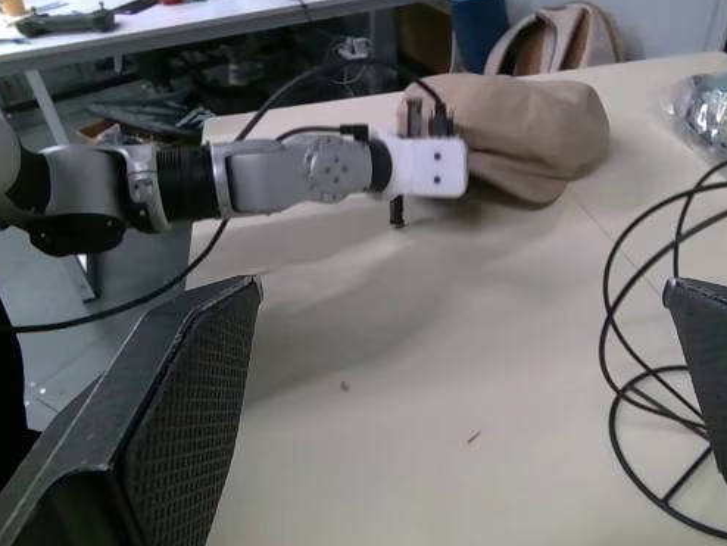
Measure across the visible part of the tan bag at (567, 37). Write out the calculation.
True span ≈ 24.3 cm
Edge pixels: (491, 50), (616, 29)
Span in the image = √((616 - 491)² + (50 - 29)²) = 127 px
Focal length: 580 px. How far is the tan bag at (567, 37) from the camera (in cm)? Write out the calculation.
Depth = focal length · true span / span in the image = 580 · 24.3 / 127 = 111.0 cm
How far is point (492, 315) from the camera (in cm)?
45.6
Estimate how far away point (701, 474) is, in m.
0.336
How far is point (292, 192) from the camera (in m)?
0.433
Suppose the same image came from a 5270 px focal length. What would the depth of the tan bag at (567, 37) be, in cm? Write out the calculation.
Depth = focal length · true span / span in the image = 5270 · 24.3 / 127 = 1008.4 cm
